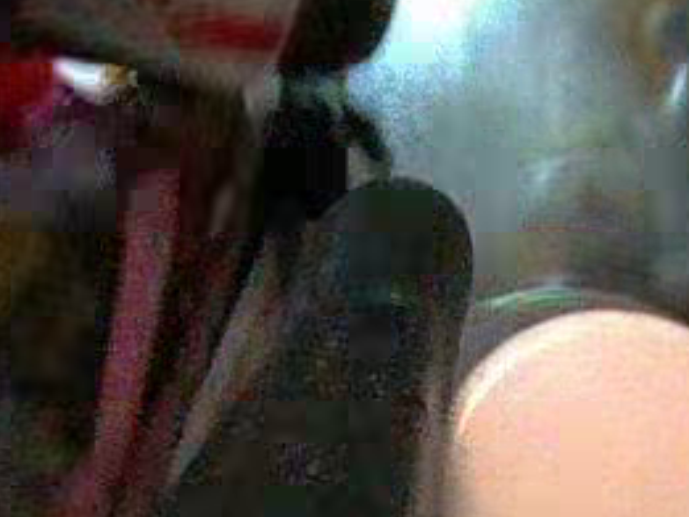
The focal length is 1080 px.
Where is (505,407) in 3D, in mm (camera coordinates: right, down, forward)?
(11, 10, 75)

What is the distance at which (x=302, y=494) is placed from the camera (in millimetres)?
63

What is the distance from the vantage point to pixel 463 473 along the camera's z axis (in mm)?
75

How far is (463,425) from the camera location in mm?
75

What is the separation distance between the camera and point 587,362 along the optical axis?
0.245ft

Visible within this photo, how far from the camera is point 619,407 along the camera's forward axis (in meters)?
0.074

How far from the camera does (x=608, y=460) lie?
2.90 inches

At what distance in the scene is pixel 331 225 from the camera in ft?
0.298

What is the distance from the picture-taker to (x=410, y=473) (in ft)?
0.209

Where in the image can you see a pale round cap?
[621, 499]
